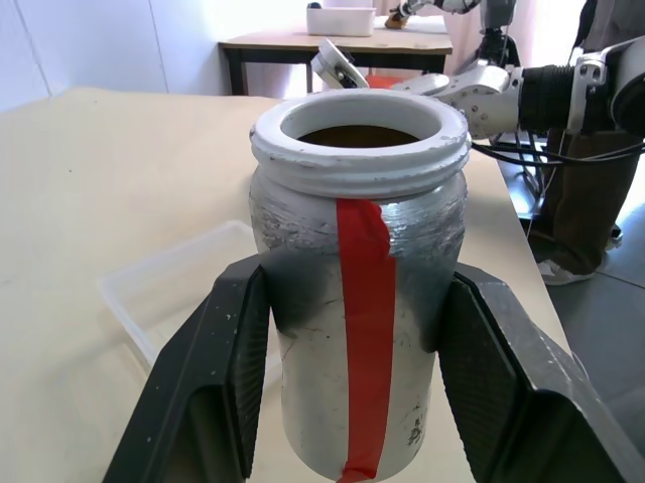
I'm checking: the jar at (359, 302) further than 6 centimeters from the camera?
yes
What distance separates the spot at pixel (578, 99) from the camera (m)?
Looks like 0.330 meters.
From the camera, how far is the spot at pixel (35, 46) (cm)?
73.3 centimeters, roughly.
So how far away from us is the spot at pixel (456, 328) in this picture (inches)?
It's roughly 3.2 inches from the lens.
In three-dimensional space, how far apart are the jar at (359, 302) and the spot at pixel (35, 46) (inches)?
roughly 36.9 inches
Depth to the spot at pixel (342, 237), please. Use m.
The spot at pixel (342, 237) sits about 0.066 meters away.
